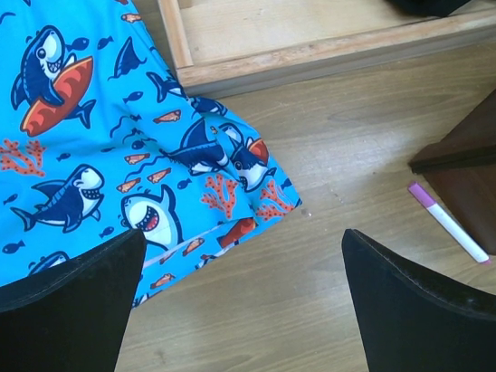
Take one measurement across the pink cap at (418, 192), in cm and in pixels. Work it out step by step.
True span ≈ 3.2 cm
Endpoints: (411, 184), (431, 206)
Apparent span = √((431 - 411)² + (206 - 184)²) = 30 px
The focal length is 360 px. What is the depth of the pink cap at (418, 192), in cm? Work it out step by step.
Distance = focal length × true span / apparent span = 360 × 3.2 / 30 = 38.4 cm
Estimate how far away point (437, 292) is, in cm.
8.1
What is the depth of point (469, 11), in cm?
40.0
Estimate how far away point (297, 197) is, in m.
0.35
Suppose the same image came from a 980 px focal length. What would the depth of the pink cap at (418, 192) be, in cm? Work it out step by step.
Distance = focal length × true span / apparent span = 980 × 3.2 / 30 = 104.5 cm
